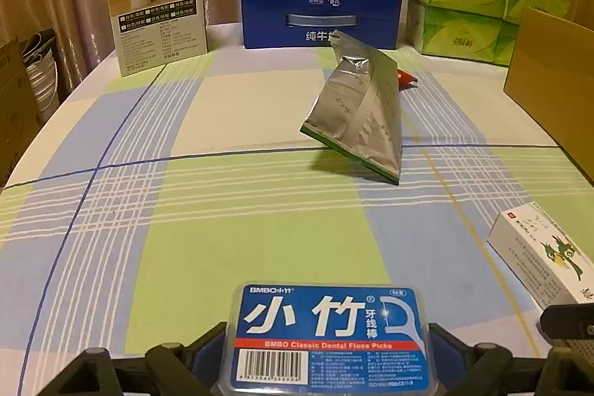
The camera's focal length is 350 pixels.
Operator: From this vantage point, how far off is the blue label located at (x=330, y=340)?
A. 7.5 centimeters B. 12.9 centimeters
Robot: B.
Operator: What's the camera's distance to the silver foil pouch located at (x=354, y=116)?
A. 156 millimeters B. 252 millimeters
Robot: B.
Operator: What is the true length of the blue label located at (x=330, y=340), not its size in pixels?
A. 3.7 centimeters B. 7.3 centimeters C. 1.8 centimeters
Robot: B.
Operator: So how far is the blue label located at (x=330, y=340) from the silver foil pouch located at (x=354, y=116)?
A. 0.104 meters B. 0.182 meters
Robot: B.
